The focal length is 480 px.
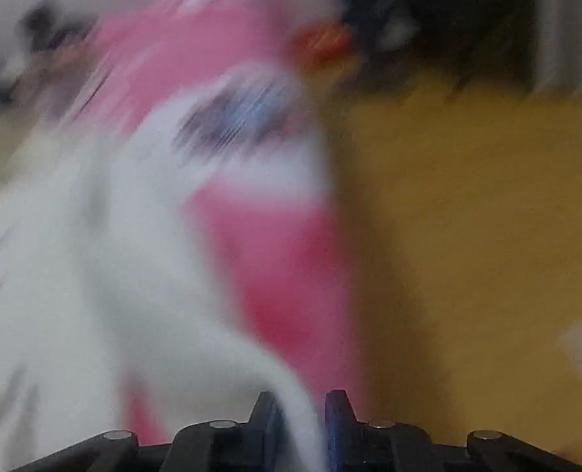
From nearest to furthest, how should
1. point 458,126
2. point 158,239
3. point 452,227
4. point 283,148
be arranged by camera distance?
point 158,239
point 283,148
point 452,227
point 458,126

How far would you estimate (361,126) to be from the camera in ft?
4.402

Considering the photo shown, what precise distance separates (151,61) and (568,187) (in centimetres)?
89.4

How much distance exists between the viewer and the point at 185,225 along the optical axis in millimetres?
326

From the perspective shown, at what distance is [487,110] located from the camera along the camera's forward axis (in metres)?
1.247

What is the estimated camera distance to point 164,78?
0.599 meters

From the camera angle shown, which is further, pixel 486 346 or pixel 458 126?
pixel 458 126

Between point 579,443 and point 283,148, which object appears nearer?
point 283,148

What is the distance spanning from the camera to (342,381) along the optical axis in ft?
0.863

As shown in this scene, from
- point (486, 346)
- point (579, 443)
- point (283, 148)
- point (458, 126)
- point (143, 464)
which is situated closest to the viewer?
point (143, 464)

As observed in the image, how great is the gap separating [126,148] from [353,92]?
1159mm

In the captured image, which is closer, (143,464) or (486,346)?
(143,464)

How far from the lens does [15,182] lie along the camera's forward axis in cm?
47.9

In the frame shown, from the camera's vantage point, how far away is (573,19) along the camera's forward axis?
1.048 metres

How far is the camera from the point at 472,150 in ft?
3.745

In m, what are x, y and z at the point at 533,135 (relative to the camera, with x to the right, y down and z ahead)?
(0.623, -0.275, 1.121)

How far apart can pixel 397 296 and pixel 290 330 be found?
2.128 ft

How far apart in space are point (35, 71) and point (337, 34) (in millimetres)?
1333

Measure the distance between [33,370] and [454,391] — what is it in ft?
2.106

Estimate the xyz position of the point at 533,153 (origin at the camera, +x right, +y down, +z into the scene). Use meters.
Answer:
(0.590, -0.214, 1.070)

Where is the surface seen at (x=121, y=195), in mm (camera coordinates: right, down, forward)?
(-140, -36, 383)

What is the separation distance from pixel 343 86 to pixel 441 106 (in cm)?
34.5

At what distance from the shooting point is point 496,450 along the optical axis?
7.8cm
